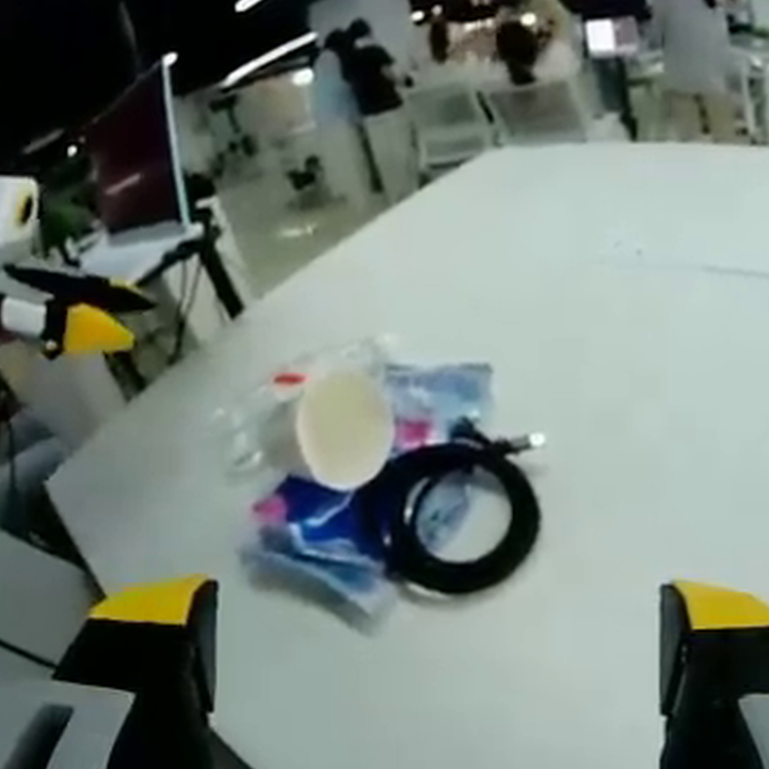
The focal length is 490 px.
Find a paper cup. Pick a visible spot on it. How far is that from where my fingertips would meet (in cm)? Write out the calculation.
Where the fingertips would meet: pixel (464, 555), depth ≈ 12.8 cm
Paper cup: pixel (327, 436), depth ≈ 28.3 cm
Ahead = object depth - fingertip depth = 28.3 - 12.8 = 15.5 cm
Right of the fingertips ≈ -6.8 cm
Down from the fingertips ≈ -0.7 cm
Straight-line distance = √(ahead² + right² + down²) = √(15.5² + (-6.8)² + (-0.7)²) = 16.9 cm
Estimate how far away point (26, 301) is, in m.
0.24
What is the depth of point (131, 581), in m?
0.31
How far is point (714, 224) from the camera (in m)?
0.55
